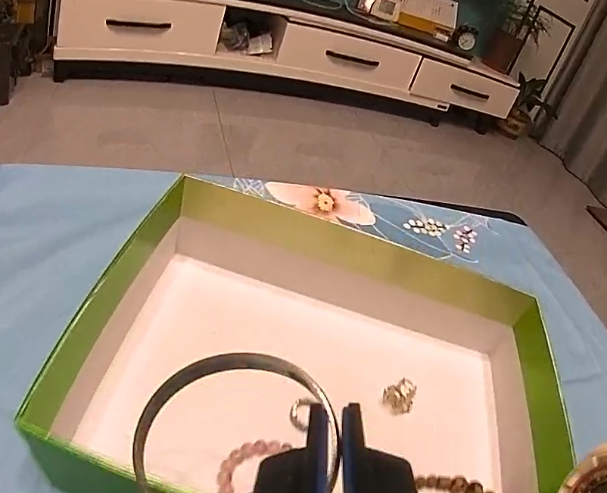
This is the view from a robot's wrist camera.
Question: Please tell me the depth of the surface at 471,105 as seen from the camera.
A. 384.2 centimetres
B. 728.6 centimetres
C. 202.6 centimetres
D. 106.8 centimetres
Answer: C

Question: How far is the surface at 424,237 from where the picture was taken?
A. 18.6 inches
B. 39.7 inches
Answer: A

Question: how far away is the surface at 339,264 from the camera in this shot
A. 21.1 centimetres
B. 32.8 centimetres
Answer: B

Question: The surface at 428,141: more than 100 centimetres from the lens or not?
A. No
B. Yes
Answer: B

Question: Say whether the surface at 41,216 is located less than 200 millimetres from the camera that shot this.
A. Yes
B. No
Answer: B

